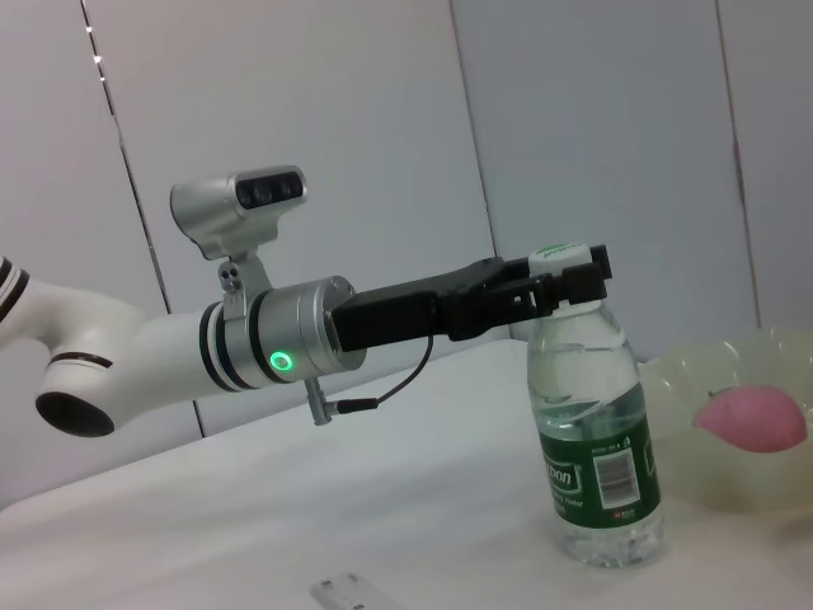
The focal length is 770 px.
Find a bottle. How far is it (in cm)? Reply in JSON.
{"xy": [586, 390], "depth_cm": 41.2}
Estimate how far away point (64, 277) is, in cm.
76.7
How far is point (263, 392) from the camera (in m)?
0.87
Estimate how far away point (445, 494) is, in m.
0.57
